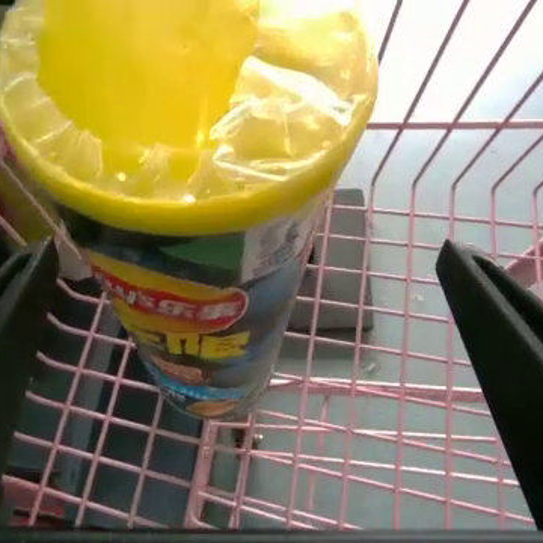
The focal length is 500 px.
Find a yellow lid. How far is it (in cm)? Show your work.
Location: (184, 106)
Opposite edges: (0, 117), (367, 117)
Size in the image = 367 - 0 = 367 px
Actual size: about 6.2 cm
Depth = focal length * actual size / size in the image = 500 * 6.2 / 367 = 8.4 cm
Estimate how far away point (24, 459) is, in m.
0.367
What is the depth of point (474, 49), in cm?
115.1
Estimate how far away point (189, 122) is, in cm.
8.4
